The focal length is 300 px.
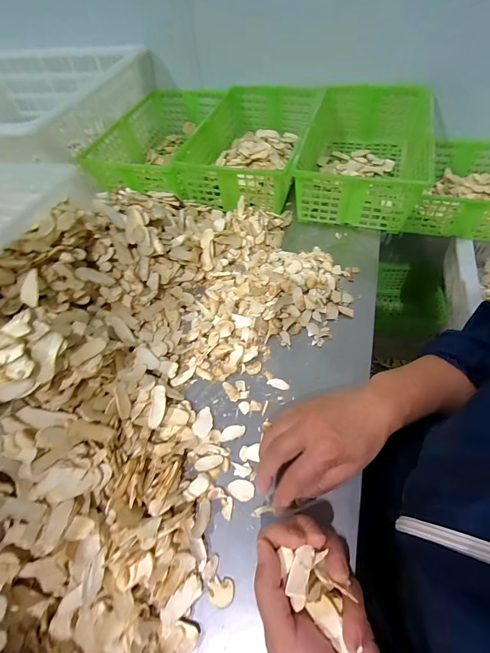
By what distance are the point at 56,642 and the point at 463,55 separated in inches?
36.08

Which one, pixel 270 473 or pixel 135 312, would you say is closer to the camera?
pixel 270 473

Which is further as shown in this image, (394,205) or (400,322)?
(400,322)

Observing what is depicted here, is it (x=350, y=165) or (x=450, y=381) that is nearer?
(x=450, y=381)

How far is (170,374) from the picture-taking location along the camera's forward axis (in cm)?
40.6

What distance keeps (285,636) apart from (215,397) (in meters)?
0.233

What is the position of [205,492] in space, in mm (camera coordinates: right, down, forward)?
(-44, 185, 331)

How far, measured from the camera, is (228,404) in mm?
385

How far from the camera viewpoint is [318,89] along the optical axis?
67.5 centimetres

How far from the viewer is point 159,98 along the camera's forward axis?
2.549 feet

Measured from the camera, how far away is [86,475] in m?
0.312

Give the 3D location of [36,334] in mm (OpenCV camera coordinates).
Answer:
(-208, 8, 295)

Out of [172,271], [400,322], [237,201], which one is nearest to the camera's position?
[172,271]

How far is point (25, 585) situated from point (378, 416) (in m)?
0.367

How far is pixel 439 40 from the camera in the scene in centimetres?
46.3

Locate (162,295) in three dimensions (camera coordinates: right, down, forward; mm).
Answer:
(-135, -50, 485)

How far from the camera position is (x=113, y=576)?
286 millimetres

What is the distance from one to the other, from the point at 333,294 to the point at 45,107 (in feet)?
3.314

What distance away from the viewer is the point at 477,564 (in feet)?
0.571

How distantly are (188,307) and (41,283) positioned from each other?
7.85 inches

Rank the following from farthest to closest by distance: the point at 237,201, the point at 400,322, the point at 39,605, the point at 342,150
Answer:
the point at 400,322 → the point at 342,150 → the point at 237,201 → the point at 39,605

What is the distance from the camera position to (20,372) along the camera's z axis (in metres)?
0.285
